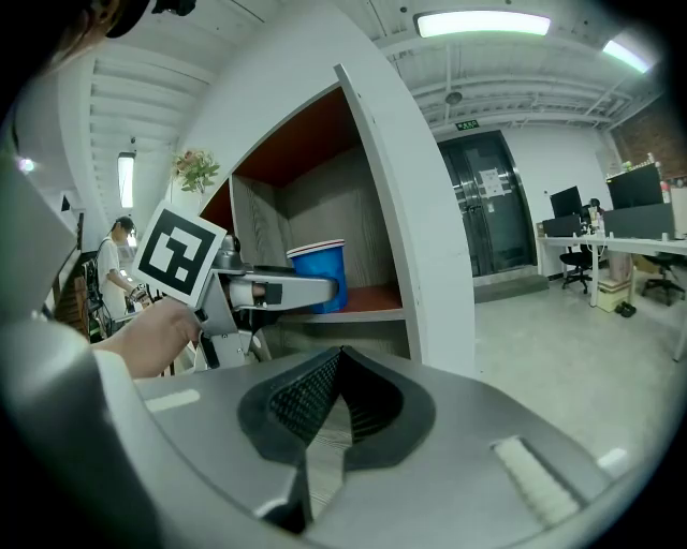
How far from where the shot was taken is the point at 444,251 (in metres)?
0.230

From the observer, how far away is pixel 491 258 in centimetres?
201.9

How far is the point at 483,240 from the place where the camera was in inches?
80.12

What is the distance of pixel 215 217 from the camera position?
390mm

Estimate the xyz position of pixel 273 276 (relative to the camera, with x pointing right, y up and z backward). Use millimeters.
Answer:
(-67, -5, -146)

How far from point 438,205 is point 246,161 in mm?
335

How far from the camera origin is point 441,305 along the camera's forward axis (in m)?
0.242

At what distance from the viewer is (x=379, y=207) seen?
266mm

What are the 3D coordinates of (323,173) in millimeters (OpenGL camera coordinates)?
(-42, 202, -305)

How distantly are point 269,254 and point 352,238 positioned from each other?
16.9cm

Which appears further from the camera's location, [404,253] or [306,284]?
[306,284]

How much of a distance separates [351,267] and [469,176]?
9.734 ft

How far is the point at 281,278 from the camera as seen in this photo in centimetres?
14.8

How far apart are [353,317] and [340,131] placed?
28.6cm

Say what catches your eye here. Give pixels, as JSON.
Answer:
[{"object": "person", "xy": [112, 267]}, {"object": "cup", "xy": [319, 273]}]

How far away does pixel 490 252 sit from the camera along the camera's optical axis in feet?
6.614

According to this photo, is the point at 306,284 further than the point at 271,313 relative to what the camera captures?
No
